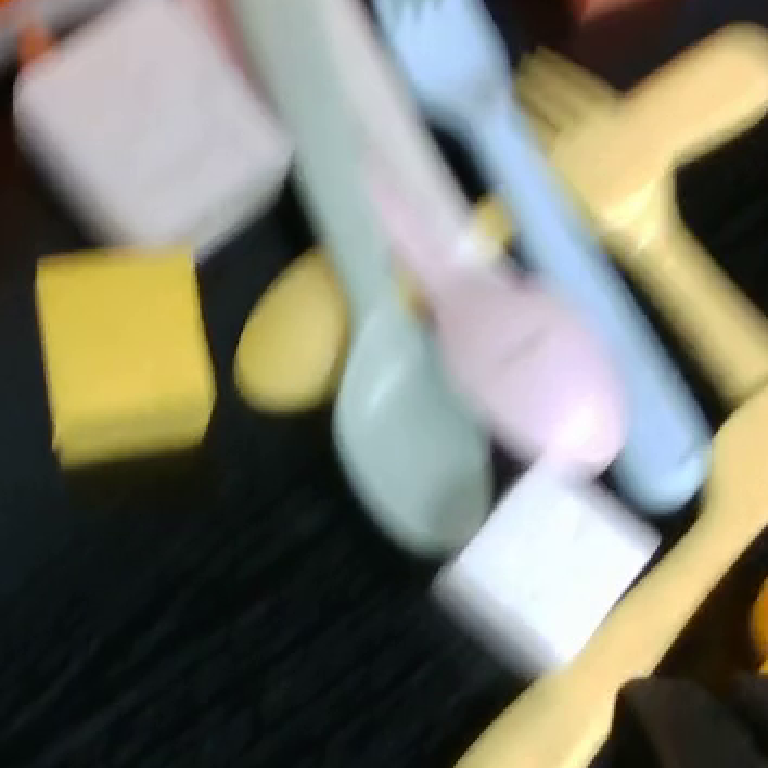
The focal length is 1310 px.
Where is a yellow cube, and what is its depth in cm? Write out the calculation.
Location: (129, 367)
Edges: (114, 251), (139, 455)
Size in pixels = √((139 − 114)² + (455 − 251)²) = 206 px
True size ≈ 5.2 cm
Distance = focal length × true size / size in pixels = 1310 × 5.2 / 206 = 33.1 cm
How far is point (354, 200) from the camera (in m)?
0.35
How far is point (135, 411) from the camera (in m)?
0.31
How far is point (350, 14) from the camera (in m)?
0.37
